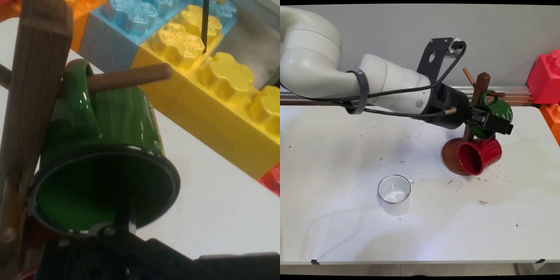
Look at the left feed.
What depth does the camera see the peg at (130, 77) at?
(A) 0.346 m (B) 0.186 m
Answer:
(B) 0.186 m
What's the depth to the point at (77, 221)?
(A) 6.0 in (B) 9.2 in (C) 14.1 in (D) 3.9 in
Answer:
(B) 9.2 in
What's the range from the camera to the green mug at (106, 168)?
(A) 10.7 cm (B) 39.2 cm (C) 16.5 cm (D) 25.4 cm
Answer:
(D) 25.4 cm
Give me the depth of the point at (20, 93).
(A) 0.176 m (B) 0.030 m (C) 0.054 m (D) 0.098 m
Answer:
(A) 0.176 m
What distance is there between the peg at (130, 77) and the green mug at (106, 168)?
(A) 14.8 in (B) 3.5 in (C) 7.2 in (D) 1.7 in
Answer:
(B) 3.5 in
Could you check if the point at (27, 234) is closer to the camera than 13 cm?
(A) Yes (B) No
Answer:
(B) No
